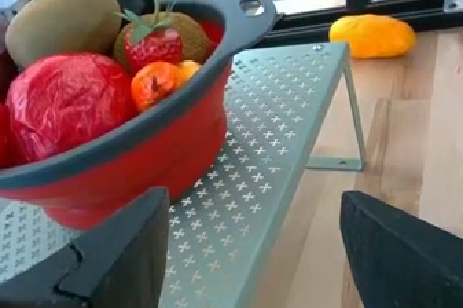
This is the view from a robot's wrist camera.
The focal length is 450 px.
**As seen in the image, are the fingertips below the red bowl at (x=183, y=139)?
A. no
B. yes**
B

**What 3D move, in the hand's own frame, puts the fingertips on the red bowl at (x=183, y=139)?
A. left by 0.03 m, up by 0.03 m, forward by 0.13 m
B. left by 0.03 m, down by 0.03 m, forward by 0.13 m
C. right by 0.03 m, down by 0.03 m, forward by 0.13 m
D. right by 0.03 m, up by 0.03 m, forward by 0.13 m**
B

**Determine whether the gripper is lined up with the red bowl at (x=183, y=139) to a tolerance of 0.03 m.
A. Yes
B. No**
B

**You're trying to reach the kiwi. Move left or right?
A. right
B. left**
B

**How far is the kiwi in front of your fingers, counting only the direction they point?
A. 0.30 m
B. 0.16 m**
B

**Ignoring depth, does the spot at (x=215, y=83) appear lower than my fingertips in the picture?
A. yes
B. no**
B

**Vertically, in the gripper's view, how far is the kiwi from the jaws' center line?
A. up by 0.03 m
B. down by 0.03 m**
A

